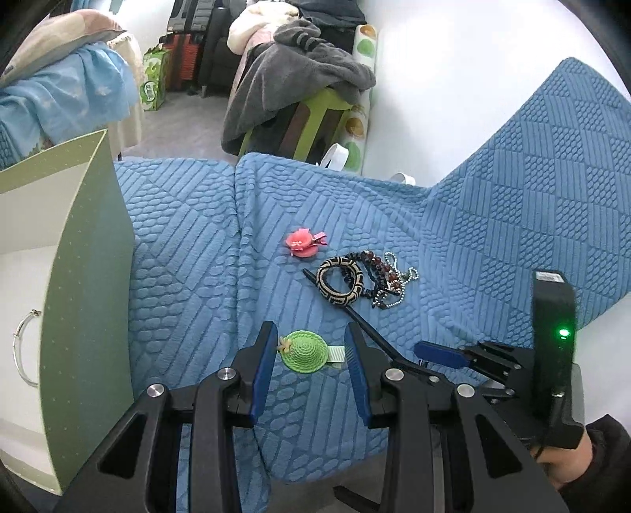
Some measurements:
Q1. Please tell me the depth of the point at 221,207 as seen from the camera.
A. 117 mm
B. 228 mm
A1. B. 228 mm

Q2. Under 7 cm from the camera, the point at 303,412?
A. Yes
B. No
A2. B. No

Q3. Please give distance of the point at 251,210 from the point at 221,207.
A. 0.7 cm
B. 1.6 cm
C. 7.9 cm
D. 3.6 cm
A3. D. 3.6 cm

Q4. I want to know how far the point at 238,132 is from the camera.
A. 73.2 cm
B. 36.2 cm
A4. A. 73.2 cm

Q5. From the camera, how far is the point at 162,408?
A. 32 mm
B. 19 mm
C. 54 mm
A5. C. 54 mm

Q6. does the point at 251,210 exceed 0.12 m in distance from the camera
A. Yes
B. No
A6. A. Yes

